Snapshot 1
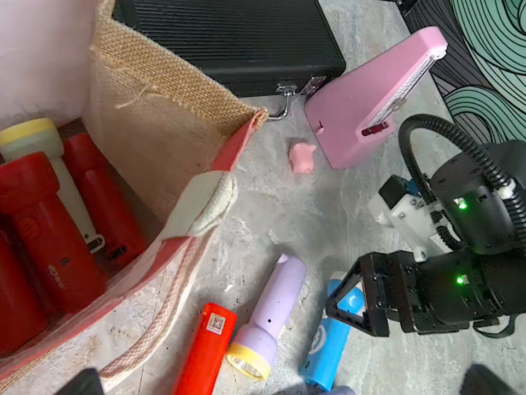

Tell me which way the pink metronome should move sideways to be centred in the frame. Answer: left
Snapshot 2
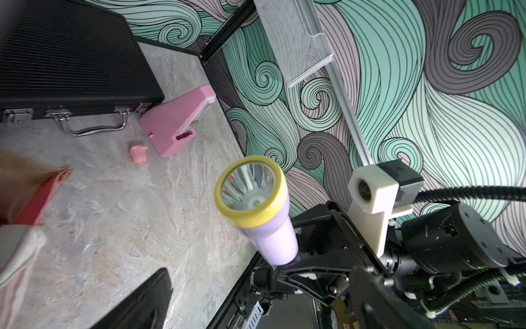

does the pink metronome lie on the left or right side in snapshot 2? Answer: left
